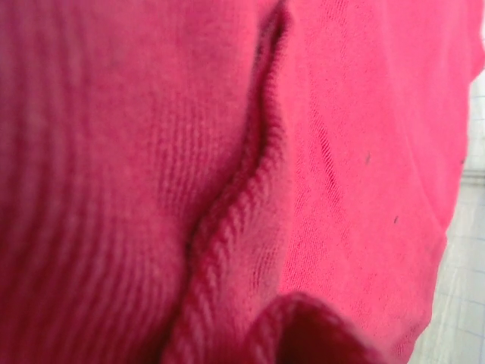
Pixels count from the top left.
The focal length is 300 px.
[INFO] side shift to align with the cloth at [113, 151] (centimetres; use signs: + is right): -2.7
